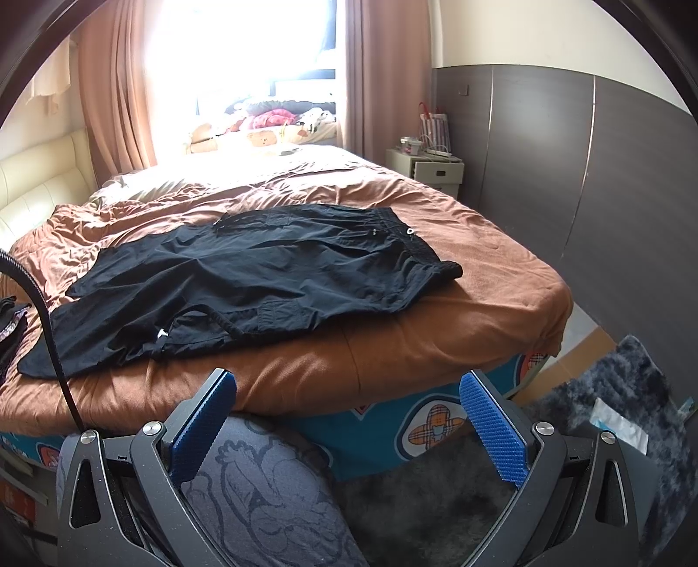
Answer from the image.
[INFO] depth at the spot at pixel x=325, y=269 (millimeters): 464
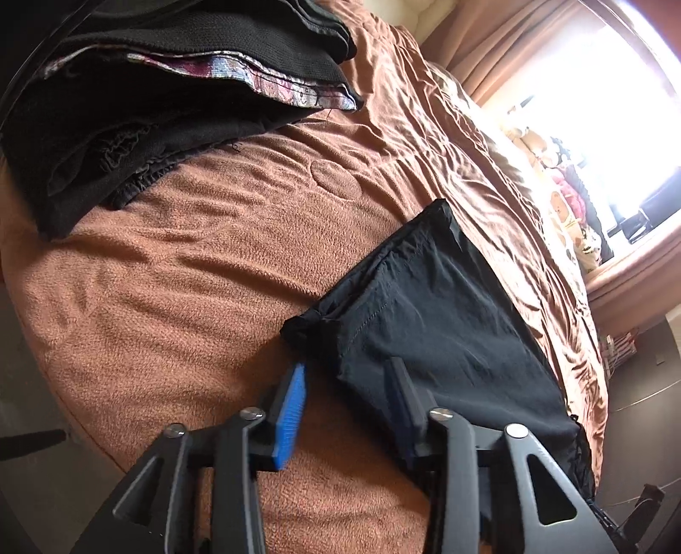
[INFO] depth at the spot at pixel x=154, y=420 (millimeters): 80
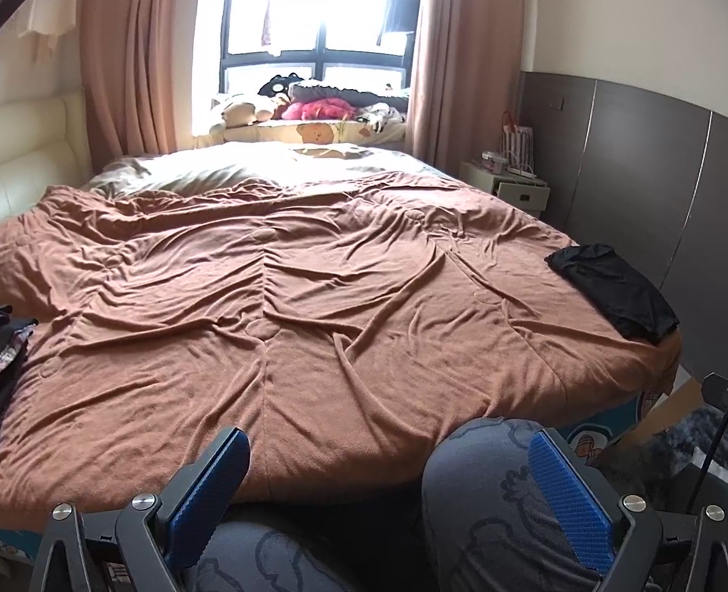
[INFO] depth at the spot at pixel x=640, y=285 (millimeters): 499
